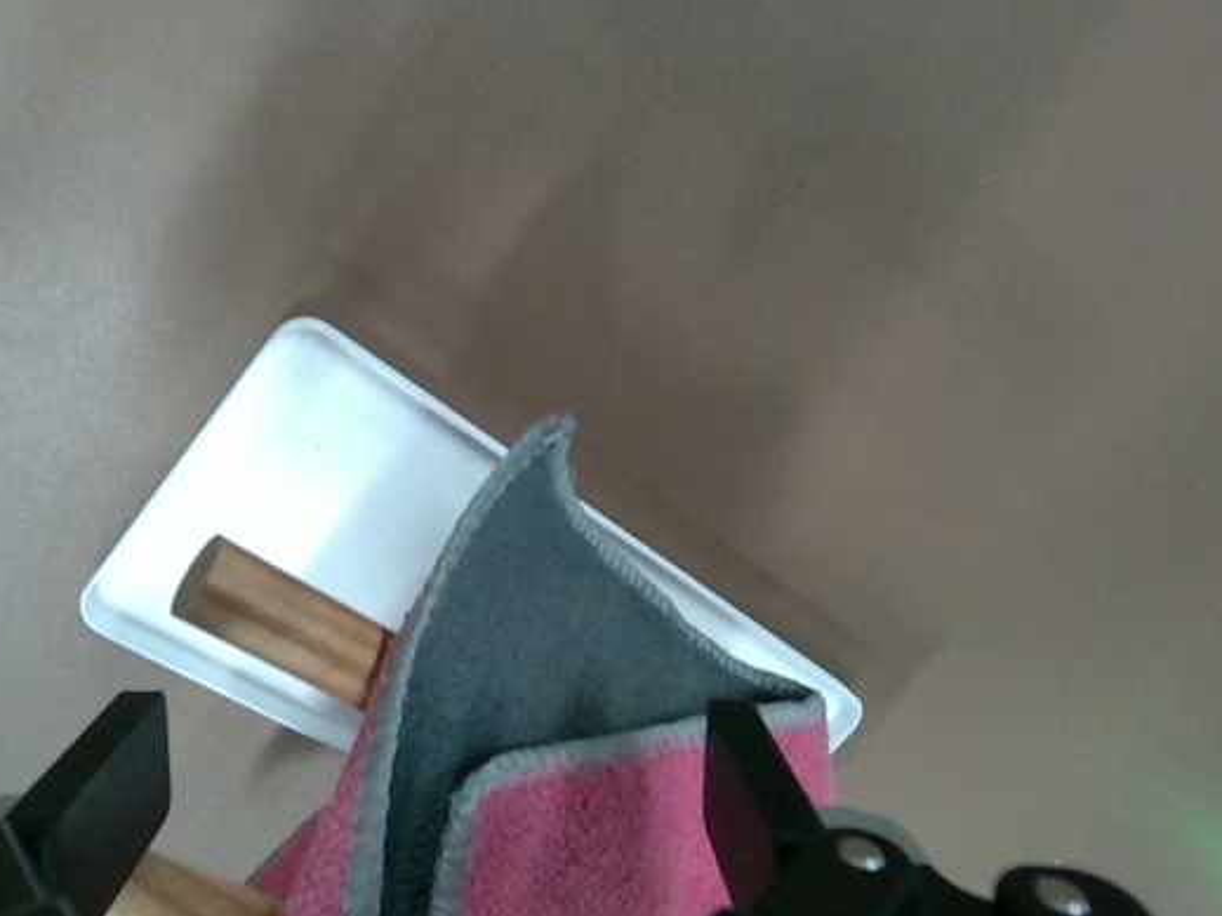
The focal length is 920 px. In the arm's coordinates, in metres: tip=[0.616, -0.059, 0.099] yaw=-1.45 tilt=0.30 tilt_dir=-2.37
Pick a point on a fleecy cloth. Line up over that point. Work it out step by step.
Fleecy cloth: at (545, 688)
Where the gripper would land: (439, 750)
Error right in the picture ≈ 0.020 m
Error up in the picture ≈ 0.007 m
Picture right, in the arm's axes = (cos(yaw), sin(yaw)) = (cos(-1.45), sin(-1.45)) = (0.121, -0.993)
Picture up, in the arm's axes = (-sin(yaw), cos(yaw)) = (0.993, 0.121)
Move = error right × picture right + error up × picture up = 0.020 × (0.121, -0.993) + 0.007 × (0.993, 0.121) = (0.009, -0.019) m
New position = tip + move = (0.616, -0.059) + (0.009, -0.019) = (0.625, -0.078) m
Distance to move = √(0.009² + (-0.019)²) = 0.021 m
Lined up to begin with (within 0.02 m)? 0.021 ≥ 0.02, so no
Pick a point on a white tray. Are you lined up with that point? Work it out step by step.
White tray: at (326, 465)
Where the gripper would land: (439, 750)
Error right in the picture ≈ -0.018 m
Error up in the picture ≈ 0.017 m
Picture right, in the arm's axes = (cos(yaw), sin(yaw)) = (cos(-1.45), sin(-1.45)) = (0.121, -0.993)
Picture up, in the arm's axes = (-sin(yaw), cos(yaw)) = (0.993, 0.121)
Move = error right × picture right + error up × picture up = -0.018 × (0.121, -0.993) + 0.017 × (0.993, 0.121) = (0.015, 0.020) m
New position = tip + move = (0.616, -0.059) + (0.015, 0.020) = (0.631, -0.039) m
Distance to move = √(0.015² + 0.020²) = 0.025 m
Lined up (within 0.02 m)? 0.025 ≥ 0.02, so no
